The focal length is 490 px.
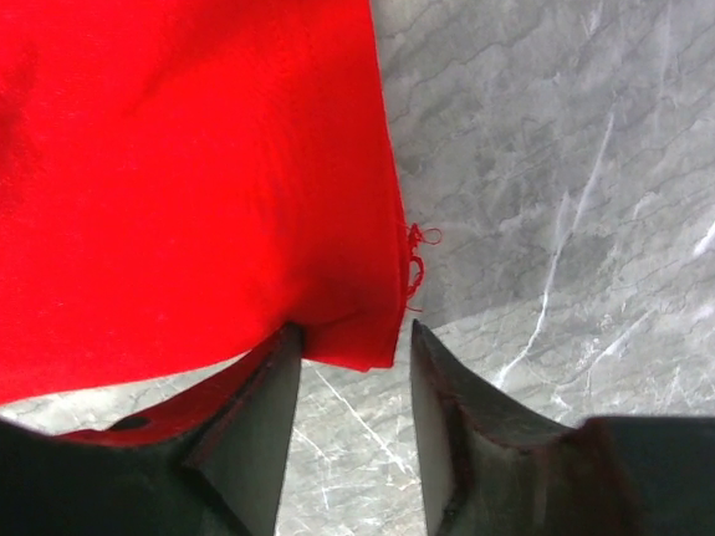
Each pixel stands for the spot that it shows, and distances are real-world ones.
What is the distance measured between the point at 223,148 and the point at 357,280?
49mm

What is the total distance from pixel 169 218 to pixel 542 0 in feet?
0.328

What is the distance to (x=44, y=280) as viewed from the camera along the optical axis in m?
0.133

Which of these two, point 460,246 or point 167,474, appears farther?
point 460,246

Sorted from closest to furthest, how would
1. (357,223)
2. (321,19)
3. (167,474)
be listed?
(167,474) → (321,19) → (357,223)

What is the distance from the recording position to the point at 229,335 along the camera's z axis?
147mm

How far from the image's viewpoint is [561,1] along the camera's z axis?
0.338 feet

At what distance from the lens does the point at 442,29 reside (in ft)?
0.345

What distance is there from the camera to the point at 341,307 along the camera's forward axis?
0.142m

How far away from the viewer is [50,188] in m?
0.119

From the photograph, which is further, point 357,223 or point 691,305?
point 691,305

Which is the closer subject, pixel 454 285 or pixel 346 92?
pixel 346 92

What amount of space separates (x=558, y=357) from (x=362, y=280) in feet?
0.260

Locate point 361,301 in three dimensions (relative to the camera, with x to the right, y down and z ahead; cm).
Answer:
(0.1, 1.0, 14.1)

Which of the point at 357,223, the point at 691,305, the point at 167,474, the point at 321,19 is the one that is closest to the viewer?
the point at 167,474

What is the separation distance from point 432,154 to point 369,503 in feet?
0.524

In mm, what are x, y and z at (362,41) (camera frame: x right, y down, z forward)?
(1, -48, 104)

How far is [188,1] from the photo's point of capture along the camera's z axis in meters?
0.097

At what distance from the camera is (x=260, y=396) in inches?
3.75

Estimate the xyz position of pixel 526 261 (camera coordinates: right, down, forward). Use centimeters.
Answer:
(5.0, -0.2, 14.2)

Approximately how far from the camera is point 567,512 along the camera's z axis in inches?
1.42

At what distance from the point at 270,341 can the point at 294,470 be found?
9.4 centimetres

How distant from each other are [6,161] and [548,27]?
0.126m
